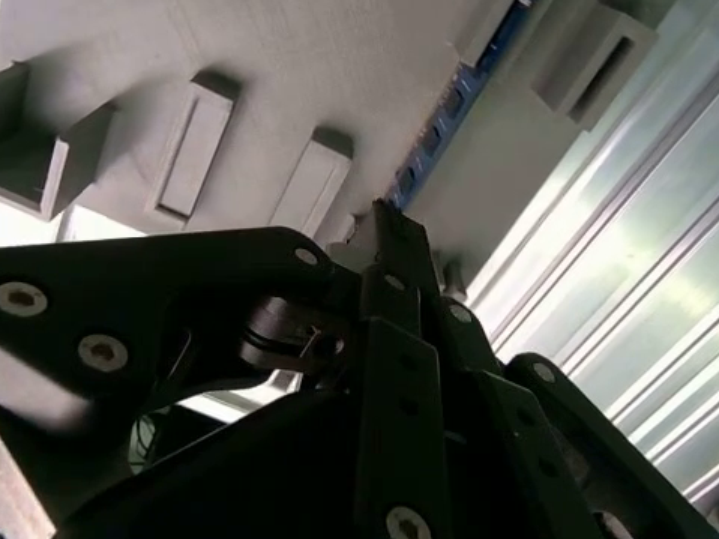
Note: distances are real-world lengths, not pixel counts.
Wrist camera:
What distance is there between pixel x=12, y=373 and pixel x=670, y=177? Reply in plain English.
distance from pixel x=12, y=373 to pixel x=670, y=177 is roughly 244 mm

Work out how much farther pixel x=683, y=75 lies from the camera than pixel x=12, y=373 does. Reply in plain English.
Subtracting the depth of pixel x=12, y=373 from that of pixel x=683, y=75 gives 154 mm.

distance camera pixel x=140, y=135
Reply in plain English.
The distance between the lens and pixel x=140, y=135 is 229 mm.

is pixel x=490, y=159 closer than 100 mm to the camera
No

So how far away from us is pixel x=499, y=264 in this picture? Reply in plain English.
The estimated depth of pixel x=499, y=264 from the camera is 263 mm.

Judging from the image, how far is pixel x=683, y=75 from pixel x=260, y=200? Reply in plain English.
The estimated distance from pixel x=260, y=200 to pixel x=683, y=75 is 167 mm.

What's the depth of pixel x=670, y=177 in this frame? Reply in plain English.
In this image, the depth of pixel x=670, y=177 is roughly 240 mm.

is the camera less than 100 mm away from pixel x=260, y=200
No

